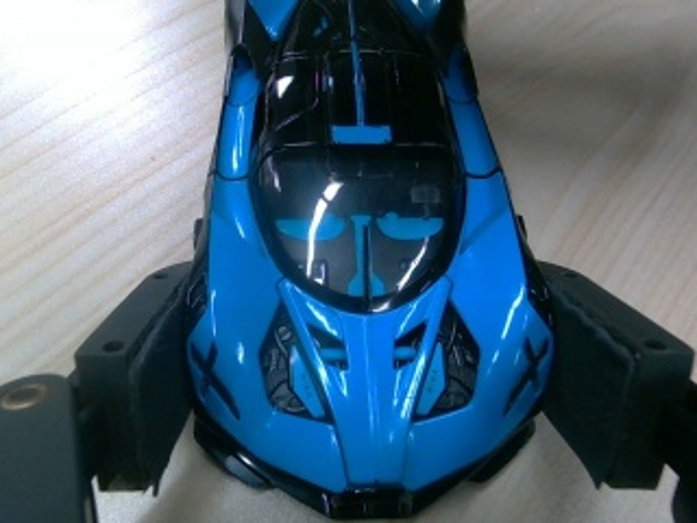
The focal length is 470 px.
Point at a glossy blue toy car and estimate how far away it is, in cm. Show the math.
Position in the image: (369, 321)
Opposite edges: (197, 258), (532, 258)
Size in the image = 532 - 197 = 335 px
True size: about 5.8 cm
Distance = focal length * true size / size in the image = 470 * 5.8 / 335 = 8.1 cm
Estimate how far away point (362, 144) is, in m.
0.084
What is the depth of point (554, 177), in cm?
13.2
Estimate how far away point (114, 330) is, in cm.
6.8
